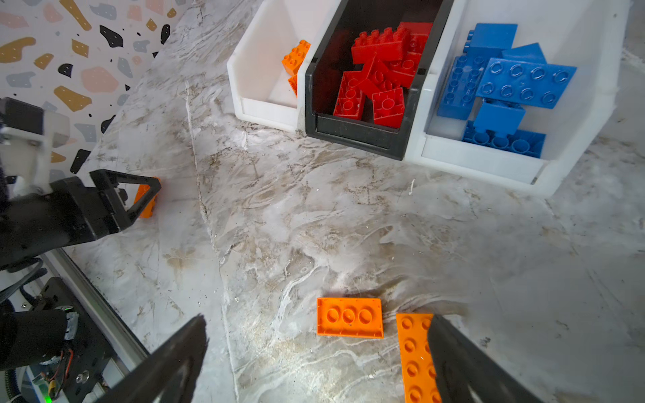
1. If the robot collected items in top-down order as shown in the photo, which of the orange lego seen at (348, 316) or the orange brick seen at (292, 62) would be collected earlier?
the orange brick
2. If you scatter-plot the objects' pixel coordinates on matplotlib's default y-up axes without inverting them, which of the orange lego seen at (348, 316) or the orange brick seen at (292, 62) is plotted higher?
the orange lego
